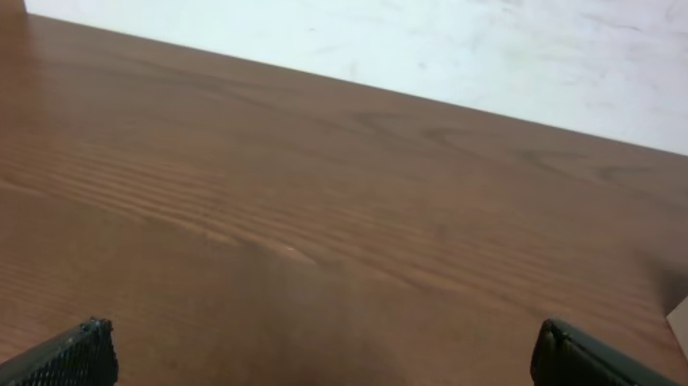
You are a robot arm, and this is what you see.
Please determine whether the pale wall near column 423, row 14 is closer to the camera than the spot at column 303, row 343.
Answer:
No.
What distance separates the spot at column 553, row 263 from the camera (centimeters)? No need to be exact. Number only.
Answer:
38
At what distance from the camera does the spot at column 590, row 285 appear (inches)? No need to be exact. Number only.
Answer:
14
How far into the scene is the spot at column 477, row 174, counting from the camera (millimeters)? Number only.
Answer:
473
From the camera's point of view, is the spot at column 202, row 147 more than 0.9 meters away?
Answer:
No.
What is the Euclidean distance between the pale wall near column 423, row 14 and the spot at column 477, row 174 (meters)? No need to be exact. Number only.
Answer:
0.22
